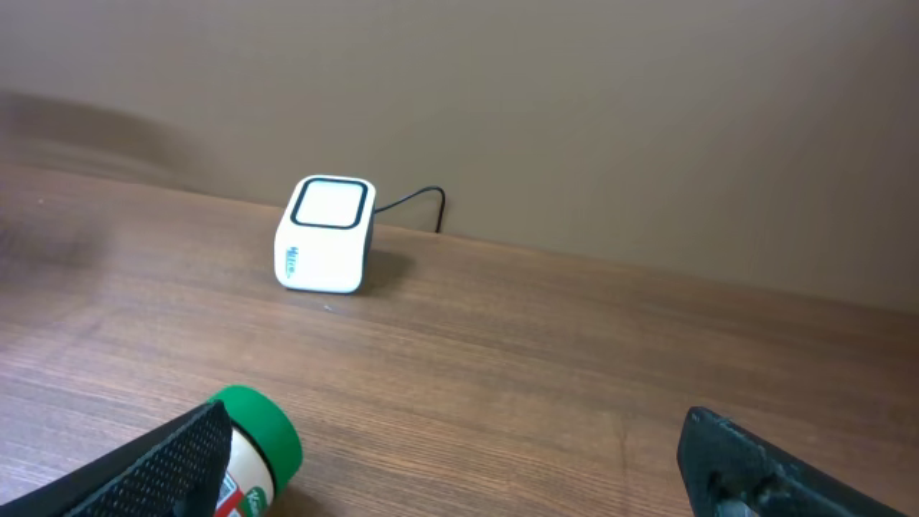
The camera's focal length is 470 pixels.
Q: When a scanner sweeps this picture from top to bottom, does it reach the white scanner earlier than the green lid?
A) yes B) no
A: A
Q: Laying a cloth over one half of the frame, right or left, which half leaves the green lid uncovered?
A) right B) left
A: A
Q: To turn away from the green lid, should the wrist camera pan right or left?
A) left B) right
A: B
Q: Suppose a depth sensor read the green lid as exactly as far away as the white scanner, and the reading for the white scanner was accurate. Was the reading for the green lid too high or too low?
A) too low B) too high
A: B
